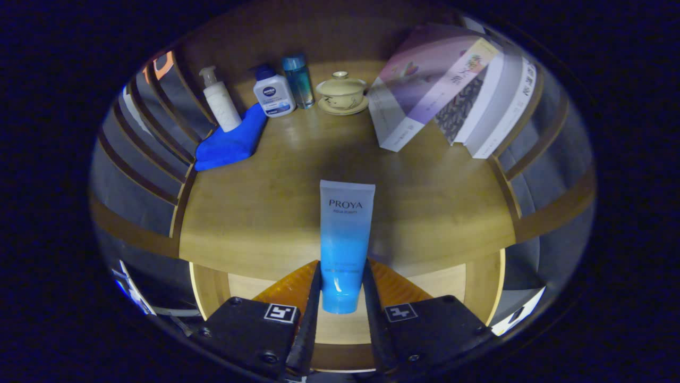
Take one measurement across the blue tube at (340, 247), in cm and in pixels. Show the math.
Actual size ≈ 3.3 cm
Edge pixels: (320, 246), (367, 250)
Apparent size = √((367 − 320)² + (250 − 246)²) = 47 px
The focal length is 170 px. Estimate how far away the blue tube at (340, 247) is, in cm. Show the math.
Distance from the camera = focal length × actual size ÷ apparent size = 170 × 3.3 ÷ 47 = 11.9 cm
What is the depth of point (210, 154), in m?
0.22
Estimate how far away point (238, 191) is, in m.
0.21
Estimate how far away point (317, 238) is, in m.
0.17
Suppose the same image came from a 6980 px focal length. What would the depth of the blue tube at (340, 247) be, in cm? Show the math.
Distance from the camera = focal length × actual size ÷ apparent size = 6980 × 3.3 ÷ 47 = 490.1 cm
